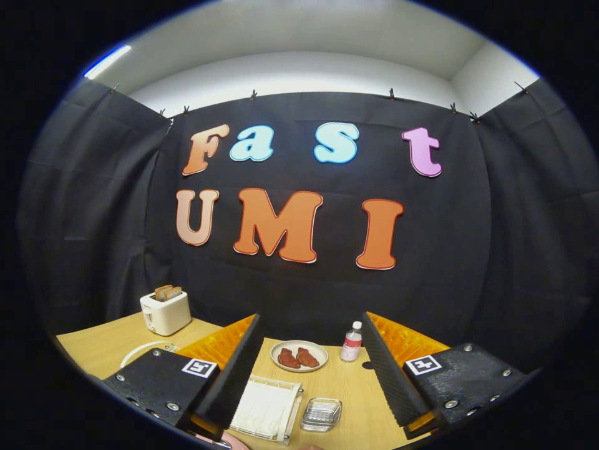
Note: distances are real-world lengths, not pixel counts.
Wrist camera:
Question: Judging from the image, how far is the spot at (336,185) from the spot at (285,323)?
Answer: around 64.5 centimeters

Question: Straight-line distance, the spot at (238,180) to the spot at (472,193)?
Answer: around 100.4 centimeters

Question: Camera distance of the spot at (285,323)?
Answer: around 72.3 centimeters

Question: From the camera, how far is the spot at (258,209)?
Answer: around 78.2 centimeters

Question: how far away is the spot at (238,180) from the camera in this shot
Answer: around 82.0 centimeters

